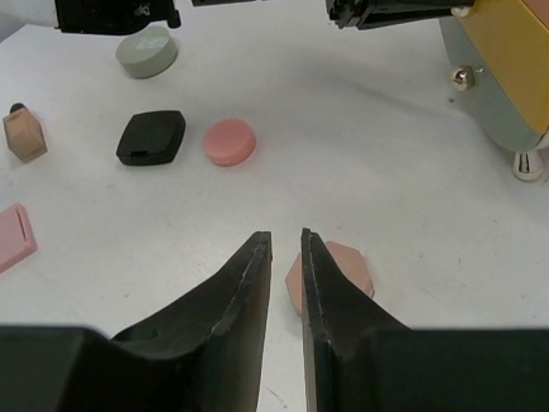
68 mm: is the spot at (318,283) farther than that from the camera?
Yes
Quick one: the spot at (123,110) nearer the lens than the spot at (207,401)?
No
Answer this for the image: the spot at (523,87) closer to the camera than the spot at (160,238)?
Yes
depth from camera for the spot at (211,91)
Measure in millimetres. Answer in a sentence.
Relative to the camera, the spot at (211,91) sits at a depth of 602 mm.
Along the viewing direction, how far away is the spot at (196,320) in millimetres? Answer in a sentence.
The spot at (196,320) appears at a camera distance of 84 mm.
